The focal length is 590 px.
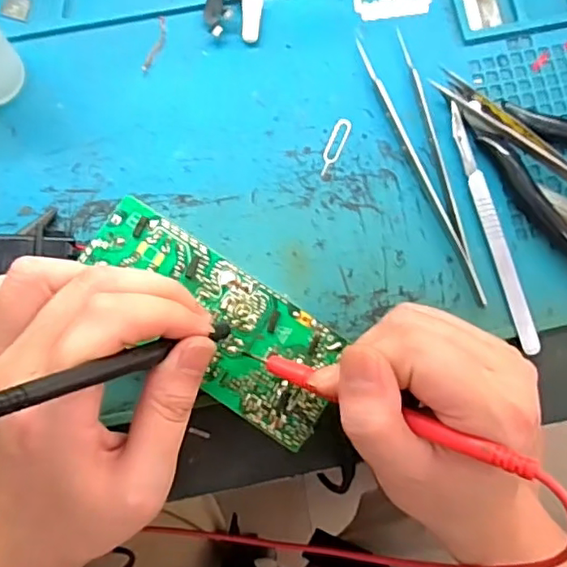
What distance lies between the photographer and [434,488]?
0.227 m

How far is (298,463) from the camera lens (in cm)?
28.6

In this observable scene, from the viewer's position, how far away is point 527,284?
306mm

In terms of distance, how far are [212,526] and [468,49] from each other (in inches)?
18.97

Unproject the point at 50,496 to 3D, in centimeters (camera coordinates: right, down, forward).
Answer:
(-8.2, 7.5, 20.5)

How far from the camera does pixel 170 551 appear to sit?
0.515 m

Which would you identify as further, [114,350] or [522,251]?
[522,251]

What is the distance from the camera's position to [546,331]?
0.302 metres

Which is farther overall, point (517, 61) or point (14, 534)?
point (517, 61)

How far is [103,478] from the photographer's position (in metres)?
0.209

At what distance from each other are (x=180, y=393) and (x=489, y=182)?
196 mm

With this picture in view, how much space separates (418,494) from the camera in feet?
0.753

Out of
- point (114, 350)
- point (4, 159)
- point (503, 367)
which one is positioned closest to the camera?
point (114, 350)

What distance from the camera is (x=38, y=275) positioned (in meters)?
0.216

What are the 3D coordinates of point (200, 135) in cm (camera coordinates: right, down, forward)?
(-4.4, -7.8, 31.1)

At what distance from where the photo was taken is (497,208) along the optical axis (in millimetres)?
309

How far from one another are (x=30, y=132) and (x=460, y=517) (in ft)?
0.907

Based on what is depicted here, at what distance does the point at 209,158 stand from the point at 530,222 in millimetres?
172

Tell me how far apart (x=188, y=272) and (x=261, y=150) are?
81 mm

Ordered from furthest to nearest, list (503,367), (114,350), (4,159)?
(4,159)
(503,367)
(114,350)

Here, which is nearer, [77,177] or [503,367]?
[503,367]

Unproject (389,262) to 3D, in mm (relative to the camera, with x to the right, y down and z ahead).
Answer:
(55, -11, 304)

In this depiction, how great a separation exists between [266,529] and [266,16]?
0.872 metres
